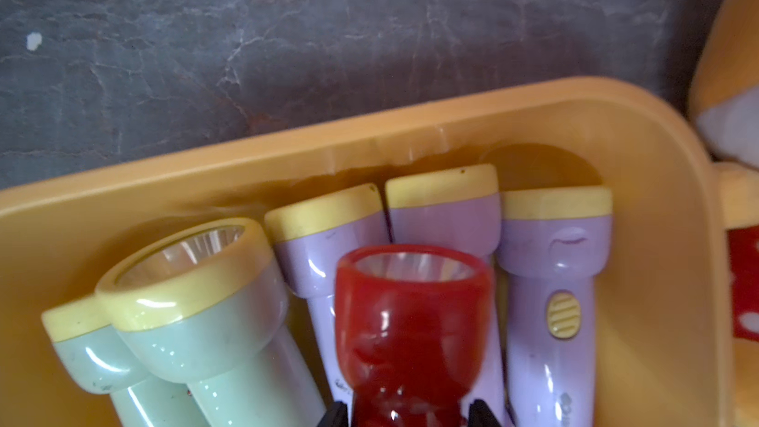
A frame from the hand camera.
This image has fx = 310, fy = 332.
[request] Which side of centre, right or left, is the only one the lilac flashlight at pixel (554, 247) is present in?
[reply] Right.
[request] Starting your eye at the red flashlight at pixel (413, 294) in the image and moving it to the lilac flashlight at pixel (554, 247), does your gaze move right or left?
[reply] Right.
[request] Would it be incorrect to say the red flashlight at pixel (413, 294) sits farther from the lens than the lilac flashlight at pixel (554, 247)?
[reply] Yes.
